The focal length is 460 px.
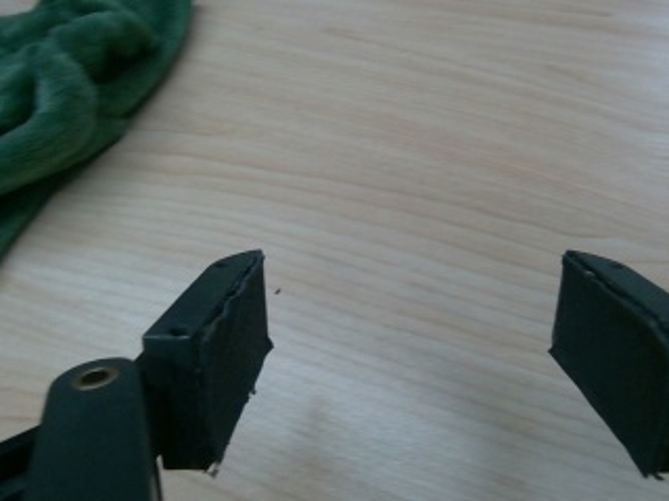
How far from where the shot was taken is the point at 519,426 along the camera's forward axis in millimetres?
119

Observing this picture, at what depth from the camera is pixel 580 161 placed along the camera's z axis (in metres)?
0.170

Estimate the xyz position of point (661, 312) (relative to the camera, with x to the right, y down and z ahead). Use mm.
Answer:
(51, 10, 66)

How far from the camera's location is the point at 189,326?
0.070 m

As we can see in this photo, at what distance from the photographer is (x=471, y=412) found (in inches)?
4.81

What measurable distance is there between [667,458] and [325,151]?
0.500ft

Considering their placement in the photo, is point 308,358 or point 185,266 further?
point 185,266

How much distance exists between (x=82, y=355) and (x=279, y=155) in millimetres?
100

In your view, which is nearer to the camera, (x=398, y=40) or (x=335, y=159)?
(x=335, y=159)

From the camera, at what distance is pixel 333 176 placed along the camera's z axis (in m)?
0.179

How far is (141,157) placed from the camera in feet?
0.643

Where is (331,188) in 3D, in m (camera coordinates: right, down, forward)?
(-0.001, -0.024, 0.175)

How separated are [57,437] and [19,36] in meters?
0.260

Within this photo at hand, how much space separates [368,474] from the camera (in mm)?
116

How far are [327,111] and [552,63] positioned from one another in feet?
0.361

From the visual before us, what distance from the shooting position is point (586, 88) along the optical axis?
0.195 m

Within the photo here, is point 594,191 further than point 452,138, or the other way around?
point 452,138

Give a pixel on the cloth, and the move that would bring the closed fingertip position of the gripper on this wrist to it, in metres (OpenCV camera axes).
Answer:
(28, 99), offset (-0.126, -0.060, 0.057)
